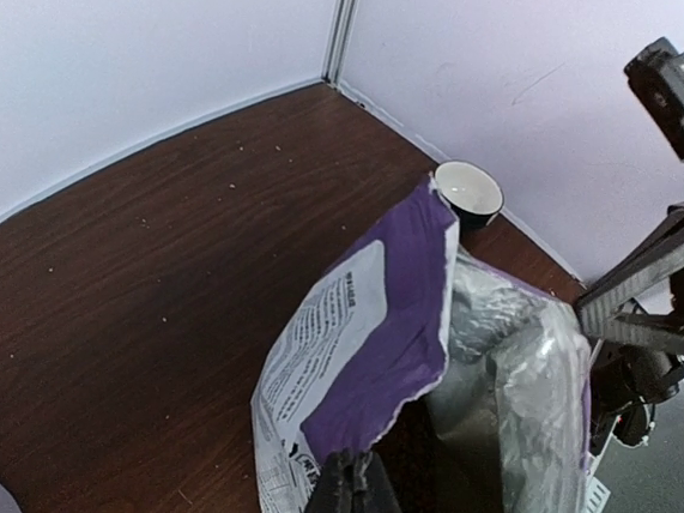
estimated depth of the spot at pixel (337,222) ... 22.0 in
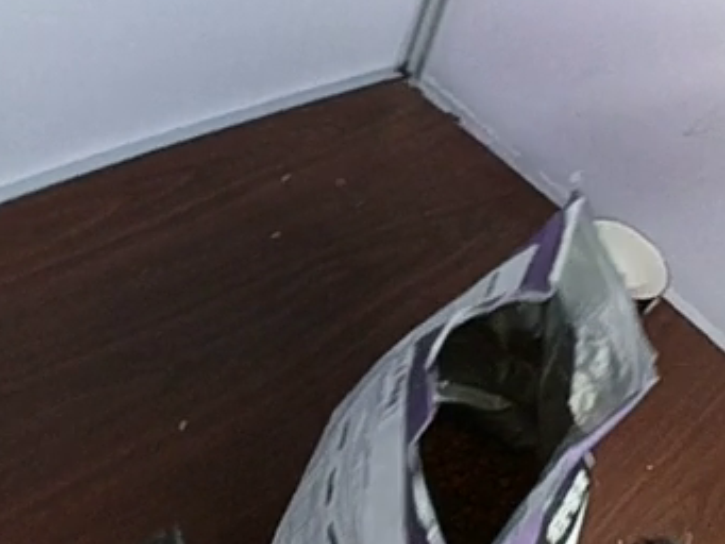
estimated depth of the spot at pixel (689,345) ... 28.4 in
